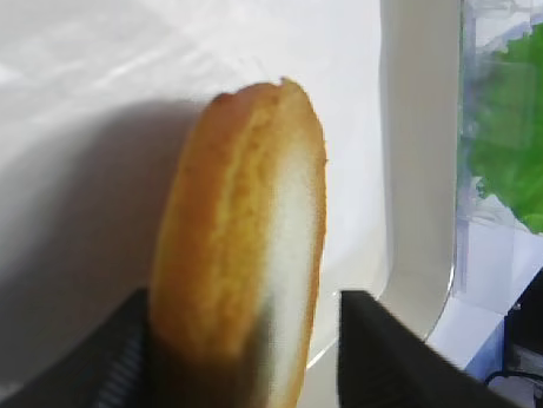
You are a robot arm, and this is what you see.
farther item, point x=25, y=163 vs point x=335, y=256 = point x=335, y=256
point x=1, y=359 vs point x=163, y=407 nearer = point x=163, y=407
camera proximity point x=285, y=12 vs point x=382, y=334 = point x=382, y=334
